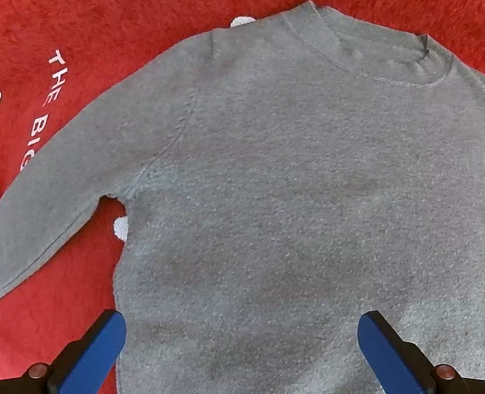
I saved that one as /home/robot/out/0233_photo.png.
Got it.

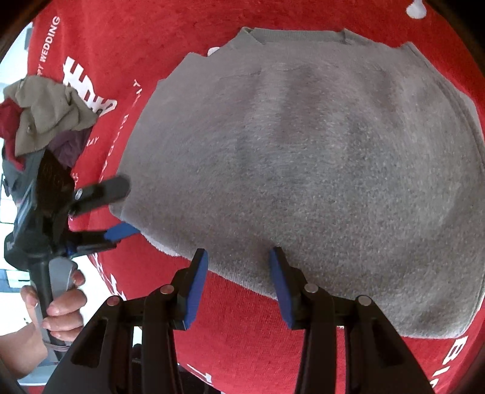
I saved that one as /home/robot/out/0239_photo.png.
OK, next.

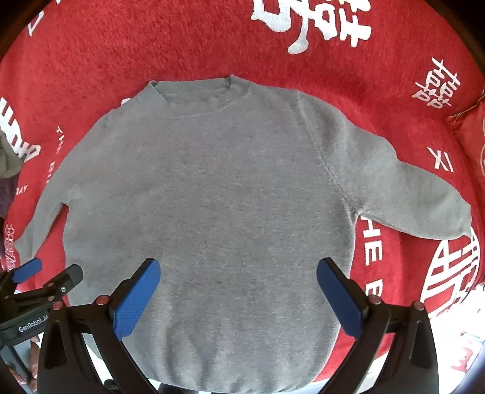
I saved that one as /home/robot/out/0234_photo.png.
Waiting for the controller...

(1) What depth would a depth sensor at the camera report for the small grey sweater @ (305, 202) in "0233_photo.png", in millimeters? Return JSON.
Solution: {"answer_mm": 198}
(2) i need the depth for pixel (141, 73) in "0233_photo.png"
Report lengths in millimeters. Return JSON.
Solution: {"answer_mm": 249}
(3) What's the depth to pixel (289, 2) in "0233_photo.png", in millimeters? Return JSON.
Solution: {"answer_mm": 229}
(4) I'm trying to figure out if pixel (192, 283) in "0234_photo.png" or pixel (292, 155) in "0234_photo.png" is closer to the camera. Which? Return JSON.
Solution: {"answer": "pixel (192, 283) in \"0234_photo.png\""}
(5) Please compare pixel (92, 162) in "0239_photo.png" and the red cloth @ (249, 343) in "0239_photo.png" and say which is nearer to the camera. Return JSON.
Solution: {"answer": "red cloth @ (249, 343) in \"0239_photo.png\""}
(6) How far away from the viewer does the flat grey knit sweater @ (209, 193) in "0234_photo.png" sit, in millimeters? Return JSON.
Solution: {"answer_mm": 220}
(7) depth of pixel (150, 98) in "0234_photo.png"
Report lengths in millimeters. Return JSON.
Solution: {"answer_mm": 258}
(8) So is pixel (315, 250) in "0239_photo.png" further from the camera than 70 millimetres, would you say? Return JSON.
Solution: {"answer": true}
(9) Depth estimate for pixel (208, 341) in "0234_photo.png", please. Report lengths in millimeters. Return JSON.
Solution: {"answer_mm": 177}
